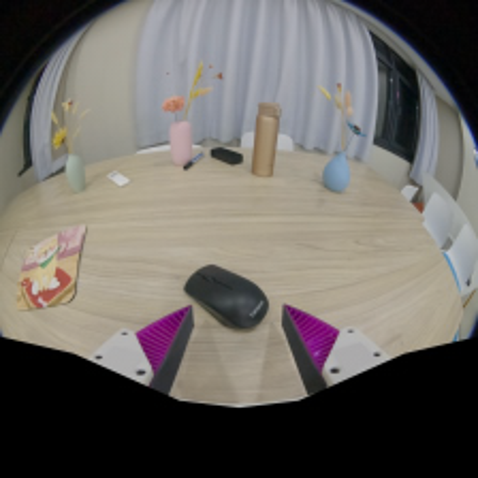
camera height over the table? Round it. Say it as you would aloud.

Twenty-two centimetres.

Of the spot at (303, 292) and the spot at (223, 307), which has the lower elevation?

The spot at (303, 292).

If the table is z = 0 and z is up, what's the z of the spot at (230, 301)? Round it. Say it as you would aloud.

Three centimetres.

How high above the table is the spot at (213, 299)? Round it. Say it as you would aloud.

Three centimetres.

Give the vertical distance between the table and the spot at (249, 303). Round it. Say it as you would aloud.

Three centimetres.

